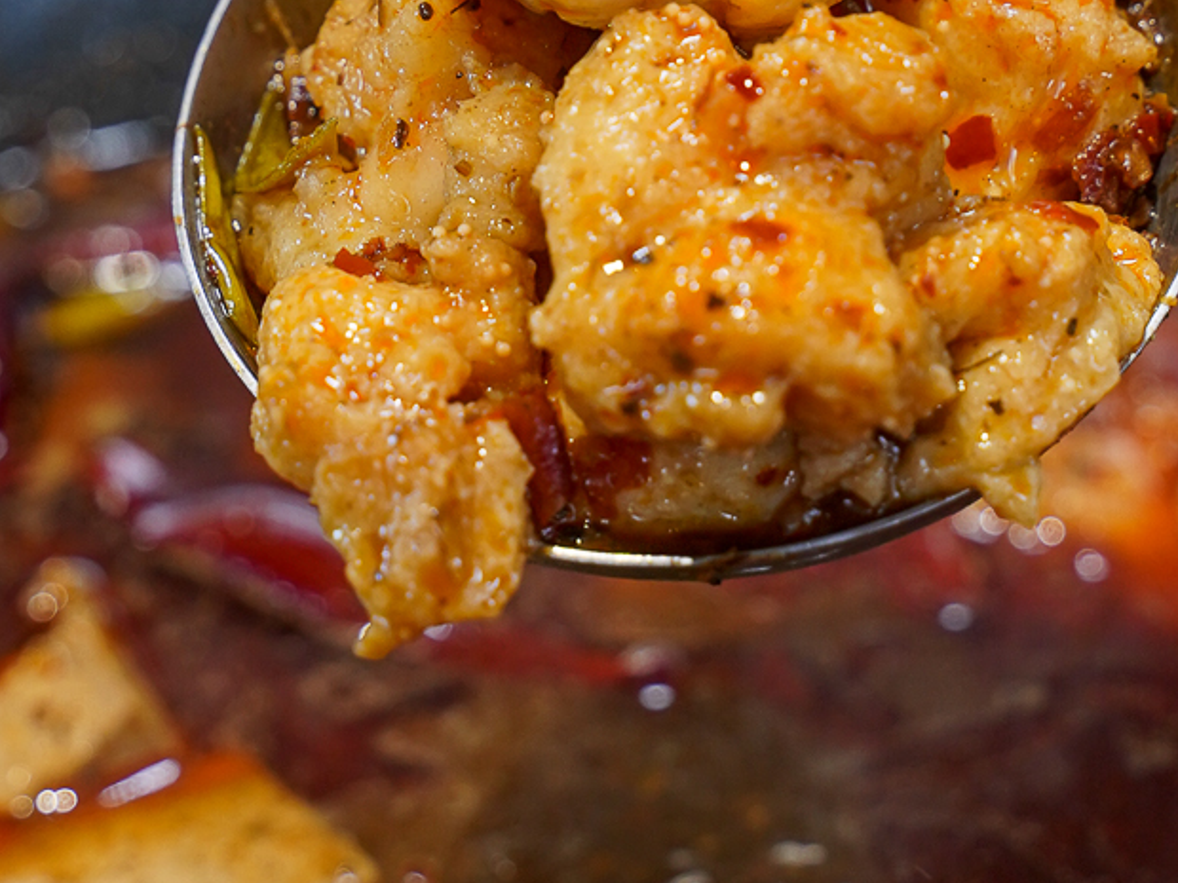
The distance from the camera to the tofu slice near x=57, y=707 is 31.6 cm.
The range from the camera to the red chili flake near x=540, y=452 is 21.3 cm.
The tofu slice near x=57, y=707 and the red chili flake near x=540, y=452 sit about 13.4 cm from each other.
